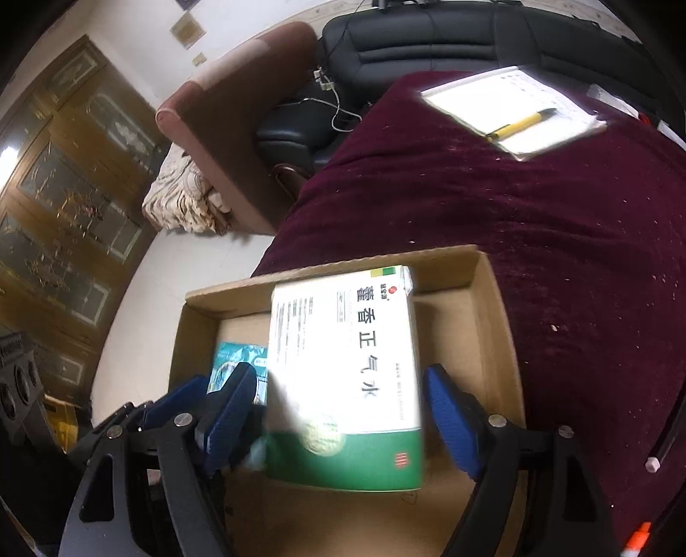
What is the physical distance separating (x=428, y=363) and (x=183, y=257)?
2.080 meters

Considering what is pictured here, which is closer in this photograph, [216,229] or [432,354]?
[432,354]

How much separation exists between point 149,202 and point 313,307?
7.647ft

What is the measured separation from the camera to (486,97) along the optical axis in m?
0.209

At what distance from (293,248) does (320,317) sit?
0.110 m

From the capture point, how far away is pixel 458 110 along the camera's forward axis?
0.221 m

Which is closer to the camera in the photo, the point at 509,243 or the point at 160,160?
the point at 509,243

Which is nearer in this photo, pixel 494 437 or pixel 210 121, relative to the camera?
pixel 494 437

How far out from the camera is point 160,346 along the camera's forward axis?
1.480 m

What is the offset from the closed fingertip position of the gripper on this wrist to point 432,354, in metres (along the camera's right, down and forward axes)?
(0.054, -0.001, 0.016)

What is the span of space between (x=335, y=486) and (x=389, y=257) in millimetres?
115

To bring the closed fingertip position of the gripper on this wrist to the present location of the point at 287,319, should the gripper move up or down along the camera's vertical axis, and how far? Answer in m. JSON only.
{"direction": "up", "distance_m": 0.024}

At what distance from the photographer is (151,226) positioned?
2223 mm

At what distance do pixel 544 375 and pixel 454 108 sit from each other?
0.926 ft

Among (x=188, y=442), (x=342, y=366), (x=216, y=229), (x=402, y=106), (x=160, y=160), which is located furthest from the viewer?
(x=160, y=160)

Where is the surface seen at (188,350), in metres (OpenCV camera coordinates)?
(-0.110, 0.041, 0.169)

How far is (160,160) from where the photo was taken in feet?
6.805

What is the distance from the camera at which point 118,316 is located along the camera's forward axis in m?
1.985

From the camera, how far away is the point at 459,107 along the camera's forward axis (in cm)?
22.1

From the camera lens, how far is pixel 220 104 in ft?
2.479

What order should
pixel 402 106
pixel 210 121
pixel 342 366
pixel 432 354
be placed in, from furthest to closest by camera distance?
pixel 210 121, pixel 402 106, pixel 432 354, pixel 342 366

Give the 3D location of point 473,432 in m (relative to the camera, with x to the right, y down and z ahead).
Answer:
(0.042, 0.042, 0.066)

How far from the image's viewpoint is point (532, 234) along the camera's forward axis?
147mm

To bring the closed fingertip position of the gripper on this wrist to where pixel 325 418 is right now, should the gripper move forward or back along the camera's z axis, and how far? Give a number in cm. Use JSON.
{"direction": "back", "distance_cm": 3.0}

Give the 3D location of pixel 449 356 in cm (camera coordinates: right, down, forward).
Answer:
(6.4, 3.5, 14.0)

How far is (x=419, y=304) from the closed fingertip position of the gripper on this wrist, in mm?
66

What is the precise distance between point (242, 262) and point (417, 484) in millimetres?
1506
